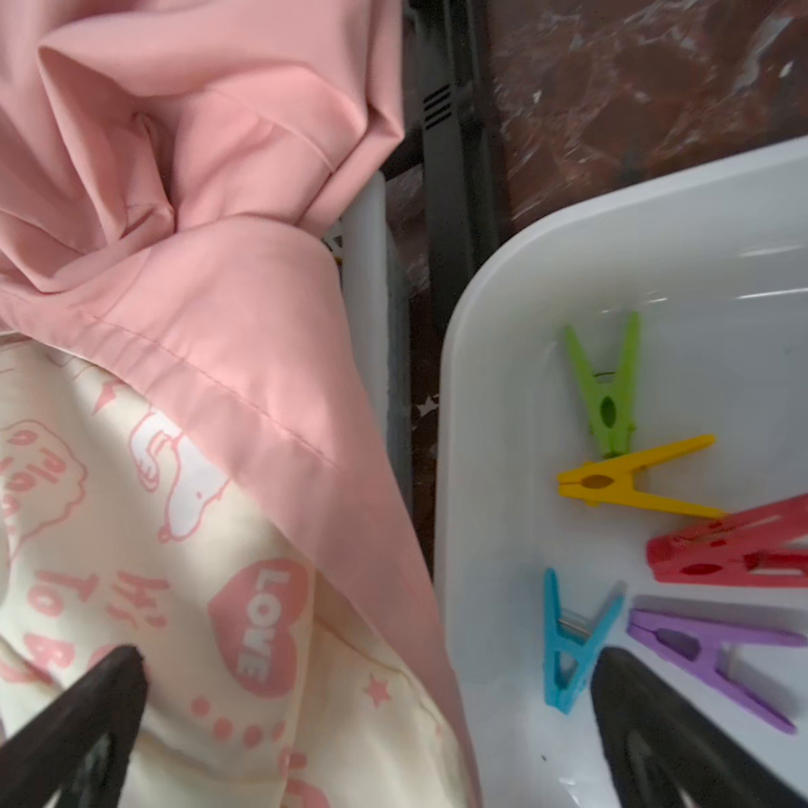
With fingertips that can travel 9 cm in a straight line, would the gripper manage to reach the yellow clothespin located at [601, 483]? No.
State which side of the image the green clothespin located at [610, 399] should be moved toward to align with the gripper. Left.
